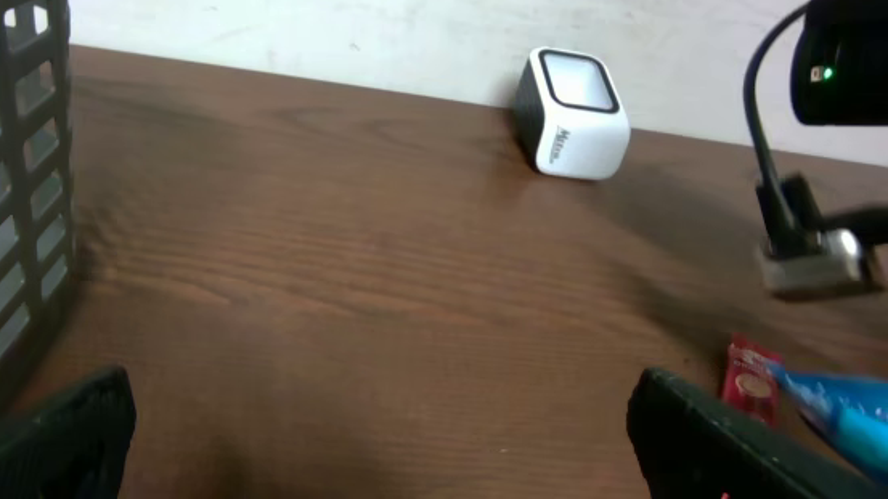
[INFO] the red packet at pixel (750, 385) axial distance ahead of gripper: 16.9cm
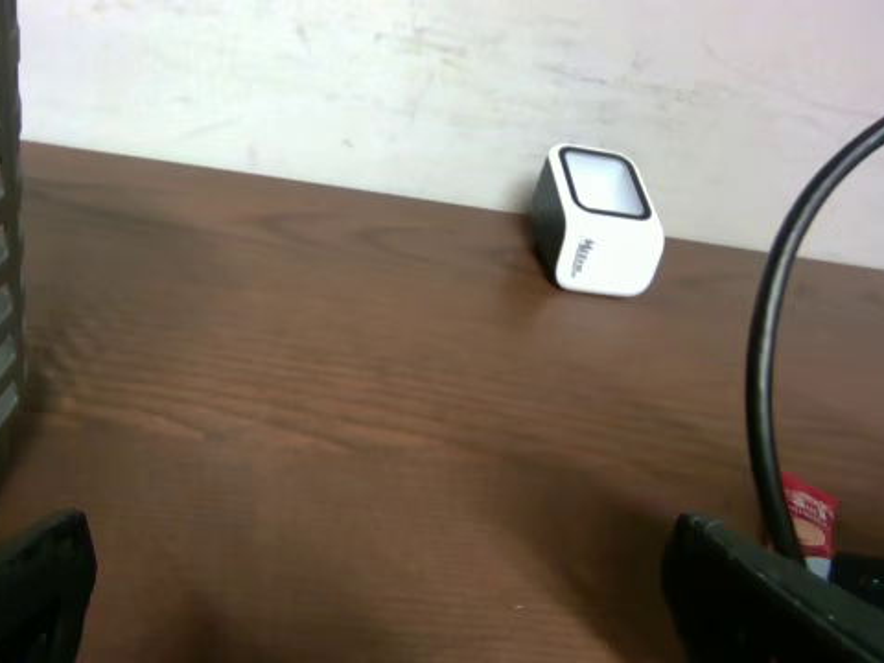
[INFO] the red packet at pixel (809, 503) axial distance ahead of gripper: 19.2cm
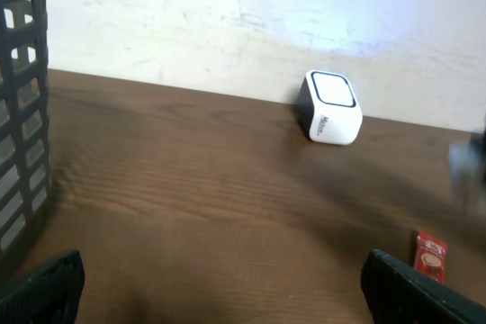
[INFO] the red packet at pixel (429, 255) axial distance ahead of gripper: 18.0cm
